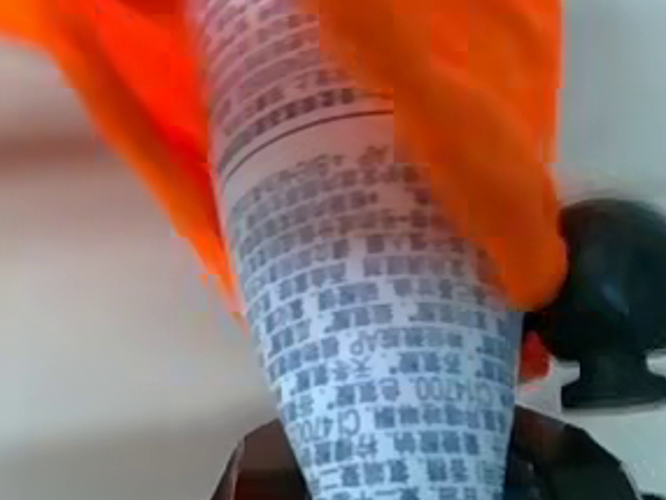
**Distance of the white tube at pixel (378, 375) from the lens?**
0.070 m

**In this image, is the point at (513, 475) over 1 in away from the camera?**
yes

